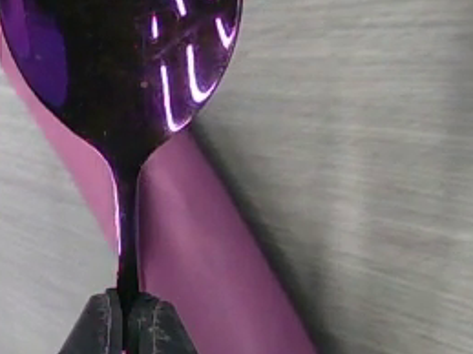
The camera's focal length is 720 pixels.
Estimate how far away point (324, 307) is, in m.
0.271
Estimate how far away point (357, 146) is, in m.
0.240
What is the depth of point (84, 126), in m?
0.124
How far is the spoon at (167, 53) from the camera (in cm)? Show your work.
Physical size ≈ 3.5 cm
Opposite edges: (46, 105), (236, 25)
Apparent size = √((236 − 46)² + (105 − 25)²) = 206 px
Distance = focal length × physical size / apparent size = 720 × 3.5 / 206 = 12.2 cm
